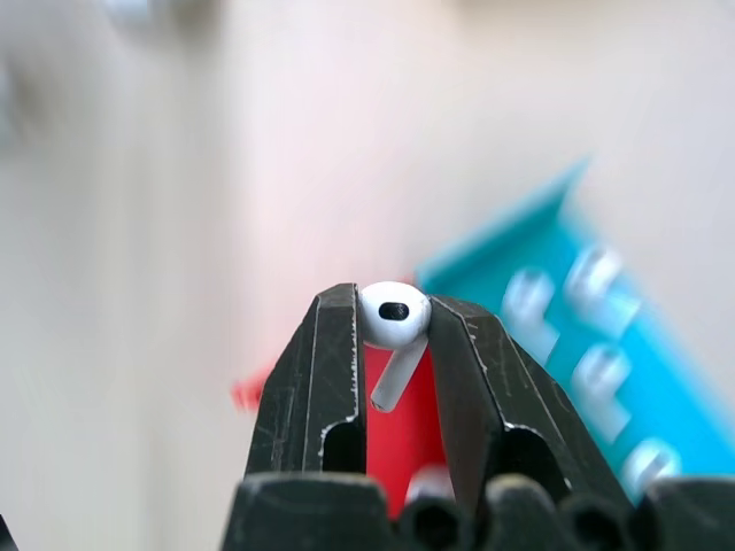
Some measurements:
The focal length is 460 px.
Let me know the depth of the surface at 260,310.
170 millimeters.
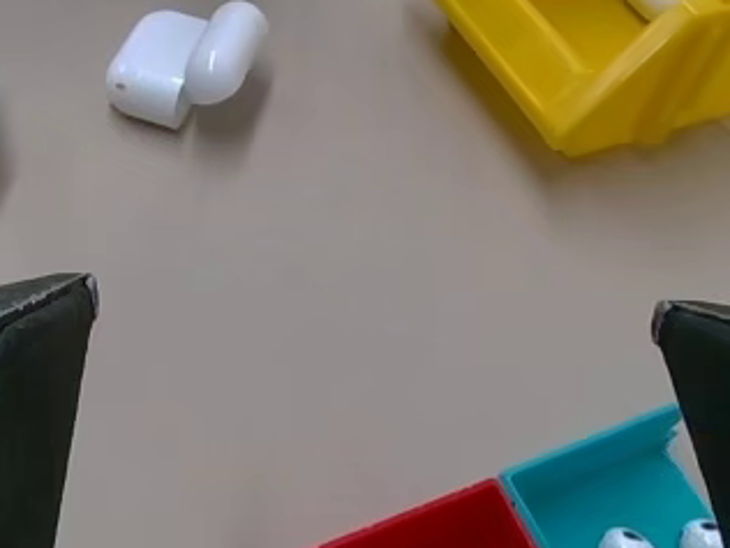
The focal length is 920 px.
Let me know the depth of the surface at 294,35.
362 millimeters.
